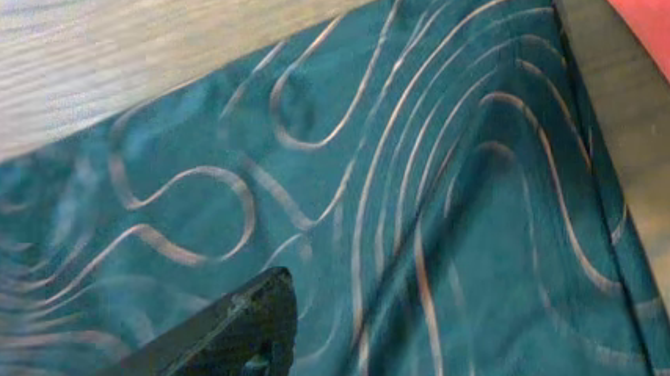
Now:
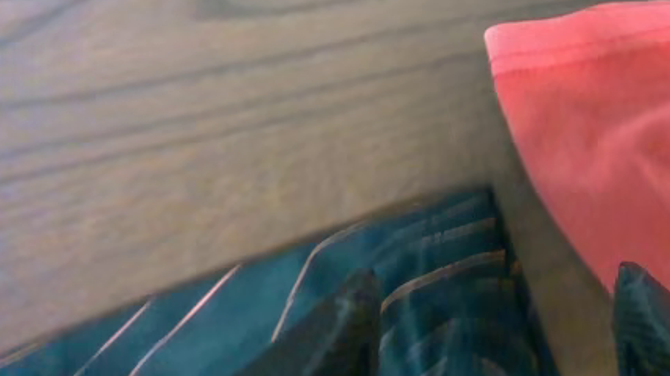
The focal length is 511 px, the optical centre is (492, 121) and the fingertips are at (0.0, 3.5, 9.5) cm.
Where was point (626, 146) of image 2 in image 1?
out of view
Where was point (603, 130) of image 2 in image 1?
out of view
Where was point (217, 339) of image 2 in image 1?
[335, 59]
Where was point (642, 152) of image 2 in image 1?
out of view
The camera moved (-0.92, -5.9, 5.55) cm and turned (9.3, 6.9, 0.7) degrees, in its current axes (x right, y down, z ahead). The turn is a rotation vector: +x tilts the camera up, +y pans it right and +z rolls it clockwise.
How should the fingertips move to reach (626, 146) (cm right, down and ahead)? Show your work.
In image 1: out of view, so can't triangulate
Estimated depth: about 16.1 cm
Right of the camera = (x - centre x) * depth / focal length = (626 - 492) * 16.1 / 511 = 4.2 cm
Down from the camera = (y - centre y) * depth / focal length = (146 - 121) * 16.1 / 511 = 0.8 cm
Offset = (right, down, depth) - fingertips = (4.2, 0.8, 16.1) - (0.0, 3.5, 9.5) = (4.2, -2.7, 6.6) cm
If I closed now, would that point be between the fingertips? no
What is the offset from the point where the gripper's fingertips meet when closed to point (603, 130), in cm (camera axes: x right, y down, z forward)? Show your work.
In image 1: out of view, so can't triangulate
Estimated depth: about 16.5 cm
Right of the camera = (x - centre x) * depth / focal length = (603 - 492) * 16.5 / 511 = 3.6 cm
Down from the camera = (y - centre y) * depth / focal length = (130 - 121) * 16.5 / 511 = 0.3 cm
Offset = (right, down, depth) - fingertips = (3.6, 0.3, 16.5) - (0.0, 3.5, 9.5) = (3.6, -3.2, 7.0) cm
If I closed now, would that point be between the fingertips? no
